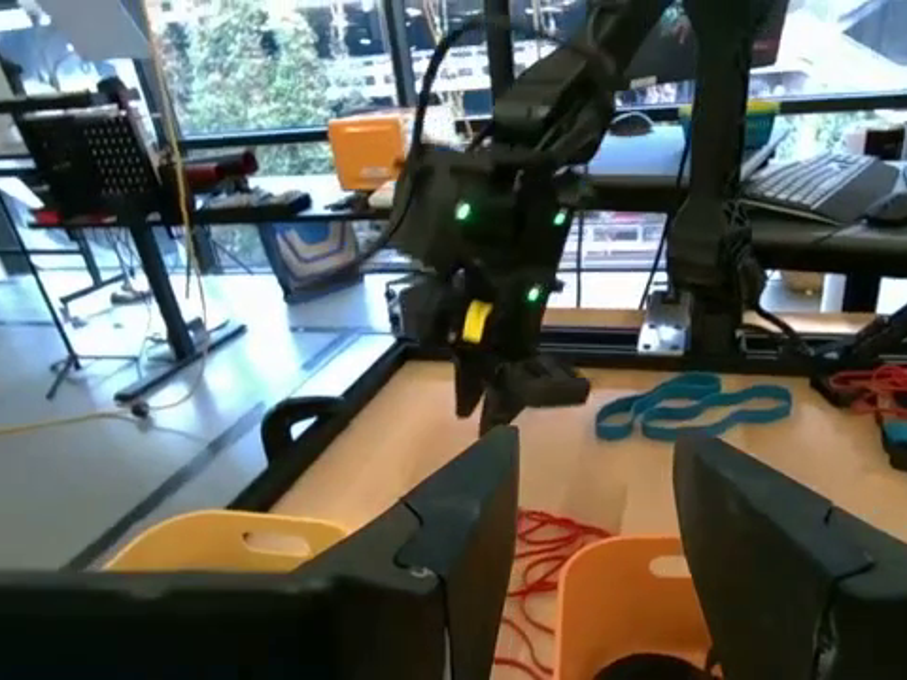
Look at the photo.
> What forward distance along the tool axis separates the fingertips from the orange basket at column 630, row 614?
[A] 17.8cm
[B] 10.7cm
A
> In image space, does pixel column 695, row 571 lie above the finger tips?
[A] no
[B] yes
A
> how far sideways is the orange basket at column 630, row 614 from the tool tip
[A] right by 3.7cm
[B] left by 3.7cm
A
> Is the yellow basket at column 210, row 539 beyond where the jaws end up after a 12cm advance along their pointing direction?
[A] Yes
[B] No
A
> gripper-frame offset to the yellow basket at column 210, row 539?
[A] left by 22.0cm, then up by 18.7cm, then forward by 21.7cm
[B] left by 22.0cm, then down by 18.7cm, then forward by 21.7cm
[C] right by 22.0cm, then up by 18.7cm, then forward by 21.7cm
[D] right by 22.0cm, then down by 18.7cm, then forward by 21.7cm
B
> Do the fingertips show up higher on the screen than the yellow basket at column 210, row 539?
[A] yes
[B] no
A
